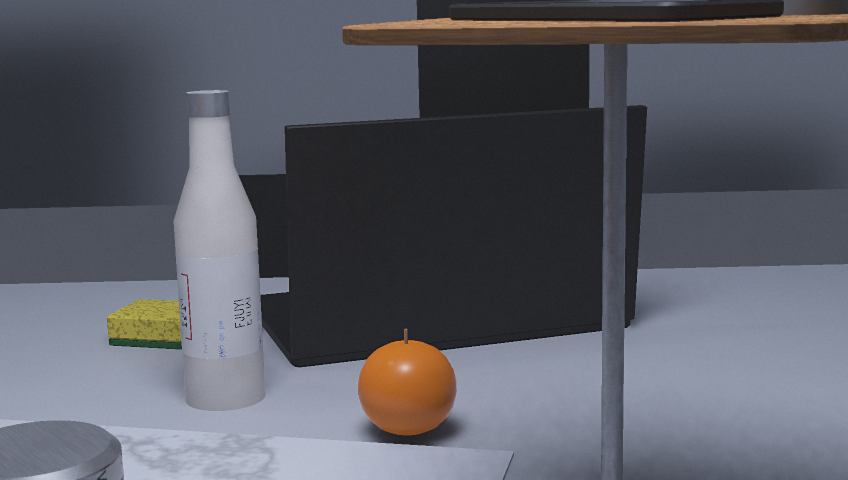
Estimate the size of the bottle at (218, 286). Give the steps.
Actual size: about 23.4 cm
Edges: (207, 90), (225, 410)
Apparent size = sqrt((225 - 207)^2 + (410 - 90)^2) = 321 px
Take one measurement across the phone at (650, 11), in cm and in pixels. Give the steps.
Actual size: about 16.3 cm
Edges: (449, 11), (783, 11)
Apparent size = 783 - 449 = 334 px
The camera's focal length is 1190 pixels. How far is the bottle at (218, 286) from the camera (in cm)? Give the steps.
Distance from the camera = focal length * actual size / apparent size = 1190 * 23.4 / 321 = 86.7 cm
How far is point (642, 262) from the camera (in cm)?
398.4
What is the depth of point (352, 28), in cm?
52.6
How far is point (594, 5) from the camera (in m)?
0.514
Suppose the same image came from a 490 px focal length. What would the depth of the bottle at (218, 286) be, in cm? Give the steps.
Distance from the camera = focal length * actual size / apparent size = 490 * 23.4 / 321 = 35.7 cm
